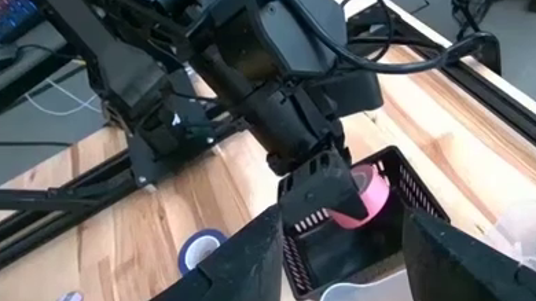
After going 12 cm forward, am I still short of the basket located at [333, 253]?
yep

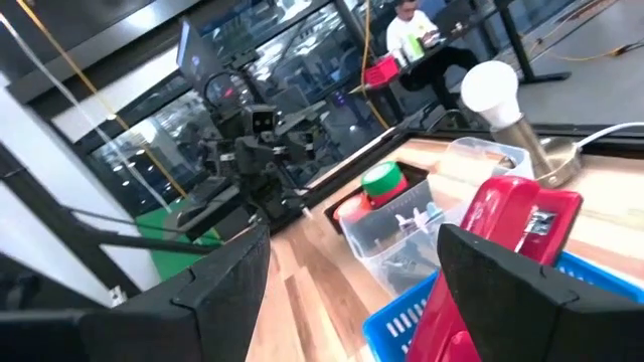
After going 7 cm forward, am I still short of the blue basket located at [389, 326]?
yep

